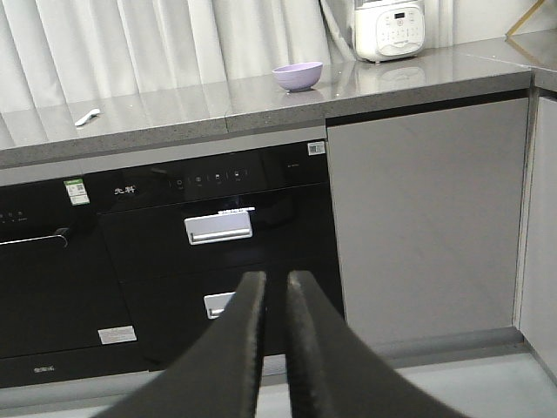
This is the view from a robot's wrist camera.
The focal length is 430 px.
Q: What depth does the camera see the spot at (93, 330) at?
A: The spot at (93, 330) appears at a camera distance of 121.7 cm.
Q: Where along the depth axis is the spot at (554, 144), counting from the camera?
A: Along the camera's viewing axis, the spot at (554, 144) is 92.0 cm out.
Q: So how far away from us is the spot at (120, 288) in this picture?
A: The spot at (120, 288) is at a depth of 116.5 cm.
